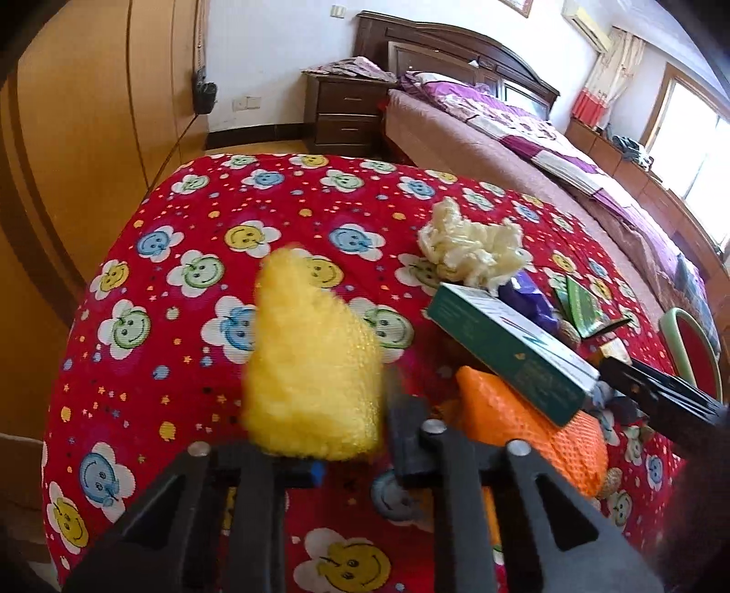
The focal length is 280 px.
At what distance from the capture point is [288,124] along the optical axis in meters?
1.505

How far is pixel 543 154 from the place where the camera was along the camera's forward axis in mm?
808

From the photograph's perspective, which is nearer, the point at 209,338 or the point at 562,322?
the point at 209,338

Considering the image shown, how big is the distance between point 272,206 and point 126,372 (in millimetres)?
158

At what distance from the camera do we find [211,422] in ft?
0.336

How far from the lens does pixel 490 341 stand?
110 mm

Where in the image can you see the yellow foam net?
[313, 365]

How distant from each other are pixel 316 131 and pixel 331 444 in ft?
5.329

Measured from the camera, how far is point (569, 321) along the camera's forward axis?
0.178m

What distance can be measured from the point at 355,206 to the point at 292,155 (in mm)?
115

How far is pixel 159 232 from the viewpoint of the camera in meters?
0.167

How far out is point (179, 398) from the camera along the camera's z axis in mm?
105

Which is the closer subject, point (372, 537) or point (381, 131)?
point (372, 537)

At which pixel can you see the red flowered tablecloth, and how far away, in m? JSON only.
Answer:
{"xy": [192, 237], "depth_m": 0.169}

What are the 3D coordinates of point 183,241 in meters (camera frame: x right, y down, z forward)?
(-0.126, -0.042, 0.166)

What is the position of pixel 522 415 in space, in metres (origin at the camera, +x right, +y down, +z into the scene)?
(0.060, 0.042, 0.086)

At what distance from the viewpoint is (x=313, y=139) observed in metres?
1.396

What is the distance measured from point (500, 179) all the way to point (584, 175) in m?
0.364

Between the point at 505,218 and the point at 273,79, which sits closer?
the point at 505,218
